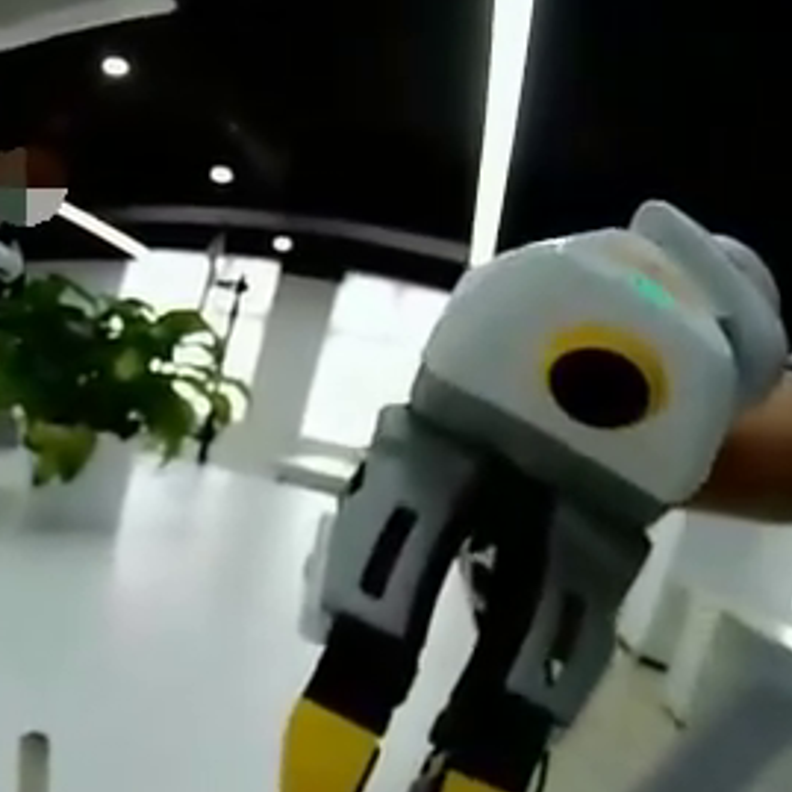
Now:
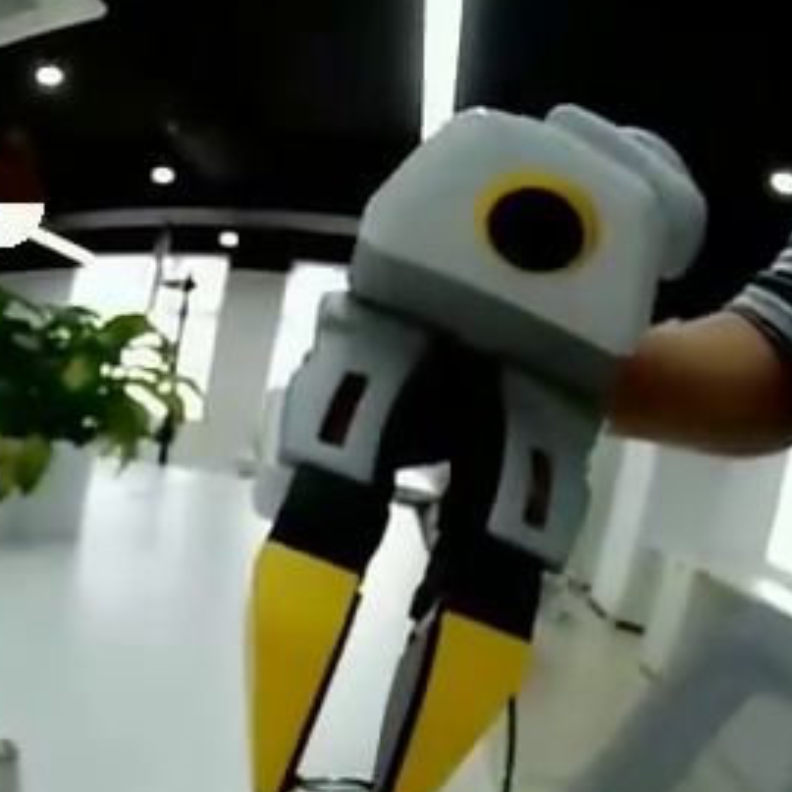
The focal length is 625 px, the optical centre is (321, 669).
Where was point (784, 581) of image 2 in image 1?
out of view
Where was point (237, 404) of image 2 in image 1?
[279, 409]
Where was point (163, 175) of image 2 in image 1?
[222, 175]
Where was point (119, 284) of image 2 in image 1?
[171, 280]
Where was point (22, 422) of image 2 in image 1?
[68, 410]
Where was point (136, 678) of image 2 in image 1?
[167, 678]
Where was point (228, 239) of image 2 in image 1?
[282, 244]
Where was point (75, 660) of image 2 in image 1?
[106, 655]
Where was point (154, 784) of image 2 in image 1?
[179, 788]
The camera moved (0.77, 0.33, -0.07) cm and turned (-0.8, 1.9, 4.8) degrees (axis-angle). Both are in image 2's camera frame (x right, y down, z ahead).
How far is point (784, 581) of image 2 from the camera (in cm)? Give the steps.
Same point in image 1: out of view, so can't triangulate
Depth by eye ≈ 305.7 cm
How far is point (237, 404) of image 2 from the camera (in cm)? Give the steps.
Same point in image 1: (279, 409)
Lens distortion: too large to triangulate
Depth by eye ≈ 455.0 cm
